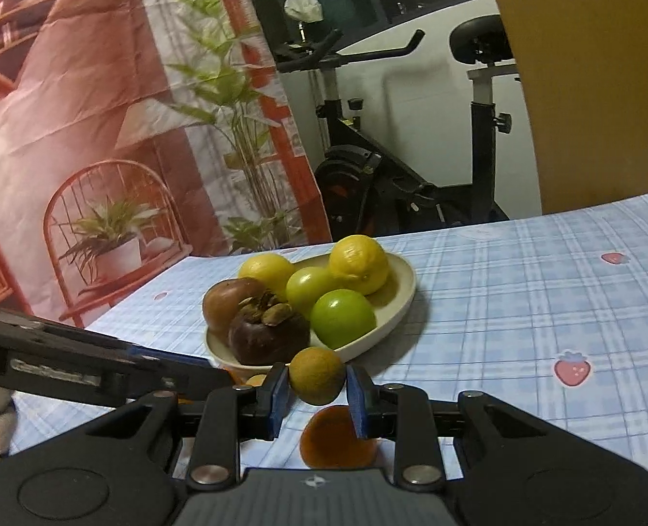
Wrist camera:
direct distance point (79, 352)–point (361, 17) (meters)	1.710
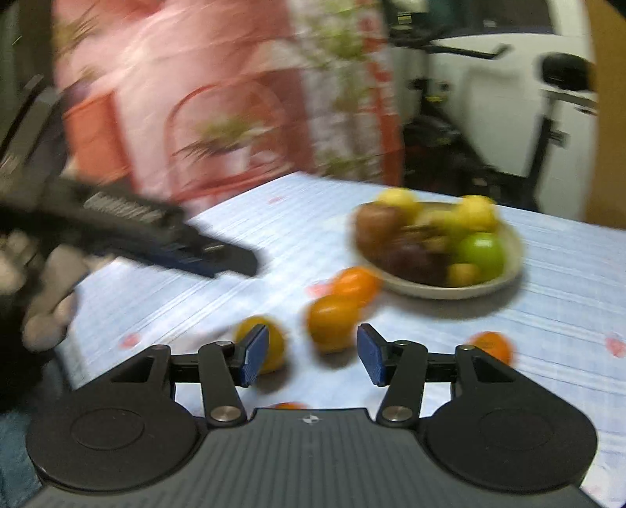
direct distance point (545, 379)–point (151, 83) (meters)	1.074
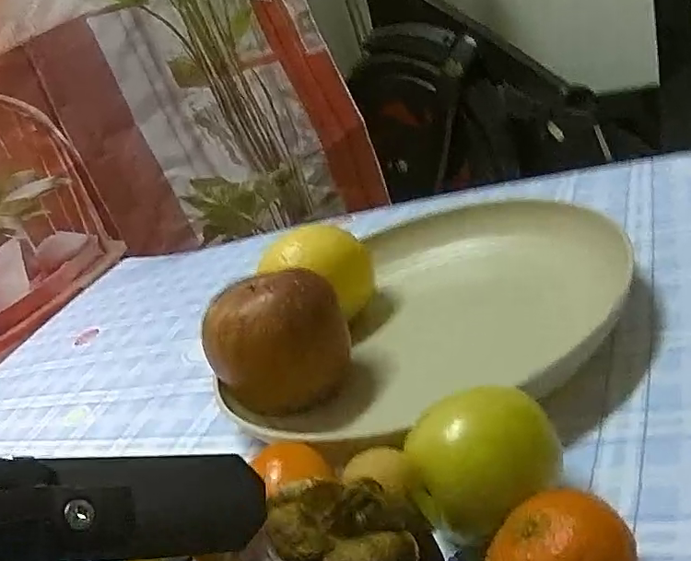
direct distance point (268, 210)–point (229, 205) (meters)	0.073
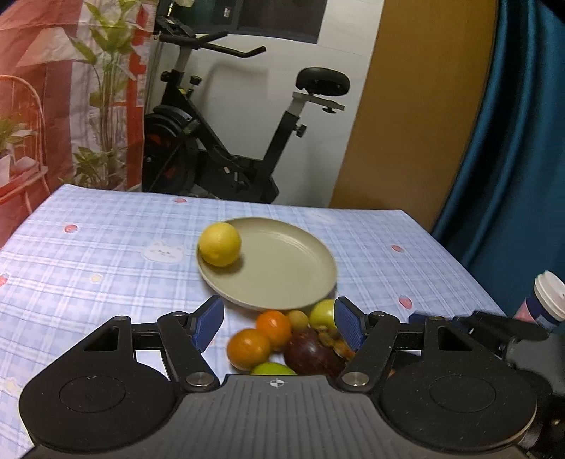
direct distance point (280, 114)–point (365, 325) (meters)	1.282
